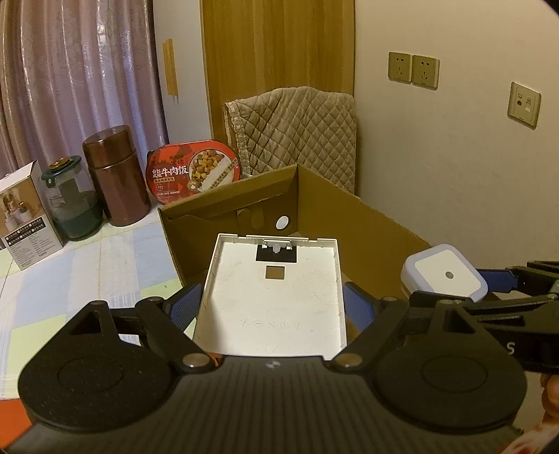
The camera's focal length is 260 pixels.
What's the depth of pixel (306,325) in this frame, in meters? 0.139 m
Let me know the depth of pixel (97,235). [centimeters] 46.2 cm
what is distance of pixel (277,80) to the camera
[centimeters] 62.6 cm
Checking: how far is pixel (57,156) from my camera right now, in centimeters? 97.7 cm
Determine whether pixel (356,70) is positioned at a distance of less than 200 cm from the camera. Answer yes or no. yes
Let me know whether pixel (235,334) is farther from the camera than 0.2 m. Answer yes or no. no
